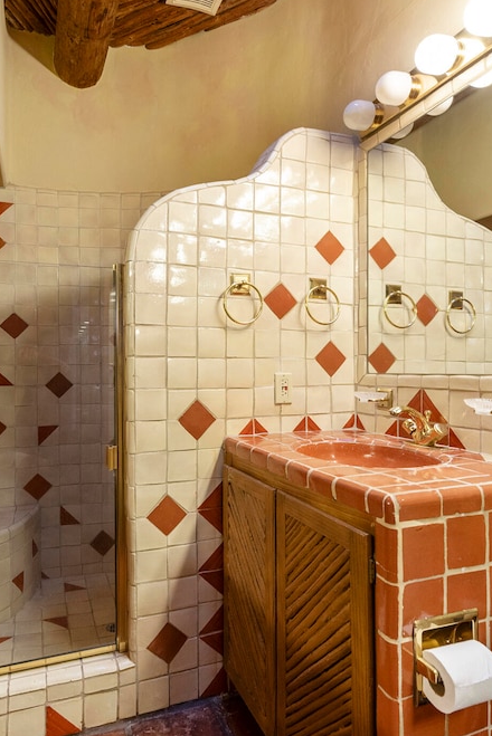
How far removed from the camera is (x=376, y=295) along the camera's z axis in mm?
1700

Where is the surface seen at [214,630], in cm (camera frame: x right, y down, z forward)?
(-11, 89, 150)

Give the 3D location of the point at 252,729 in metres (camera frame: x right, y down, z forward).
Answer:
(0.01, 1.10, 1.35)

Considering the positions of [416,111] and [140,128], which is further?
[140,128]

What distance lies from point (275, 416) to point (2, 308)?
1.51 metres

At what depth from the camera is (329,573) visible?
0.94m

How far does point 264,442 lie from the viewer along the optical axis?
141 cm

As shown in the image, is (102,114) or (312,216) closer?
(312,216)

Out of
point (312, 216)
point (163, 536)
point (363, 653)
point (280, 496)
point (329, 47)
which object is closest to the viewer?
point (363, 653)

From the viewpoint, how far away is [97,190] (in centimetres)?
233

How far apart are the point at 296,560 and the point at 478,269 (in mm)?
959

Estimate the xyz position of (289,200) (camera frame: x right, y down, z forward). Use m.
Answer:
(0.15, -0.59, 1.65)

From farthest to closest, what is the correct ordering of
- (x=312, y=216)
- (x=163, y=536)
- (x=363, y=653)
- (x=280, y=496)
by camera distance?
(x=312, y=216) → (x=163, y=536) → (x=280, y=496) → (x=363, y=653)

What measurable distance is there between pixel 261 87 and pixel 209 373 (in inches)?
67.5

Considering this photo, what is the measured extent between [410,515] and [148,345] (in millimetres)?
921

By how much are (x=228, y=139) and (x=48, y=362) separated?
1500mm

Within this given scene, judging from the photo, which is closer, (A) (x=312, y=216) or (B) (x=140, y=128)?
(A) (x=312, y=216)

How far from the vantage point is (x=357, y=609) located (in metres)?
0.86

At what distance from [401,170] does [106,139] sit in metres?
1.52

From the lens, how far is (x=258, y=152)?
7.96 feet

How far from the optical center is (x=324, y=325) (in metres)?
1.71

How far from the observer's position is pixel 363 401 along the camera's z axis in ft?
5.59

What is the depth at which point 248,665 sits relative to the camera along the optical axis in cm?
130
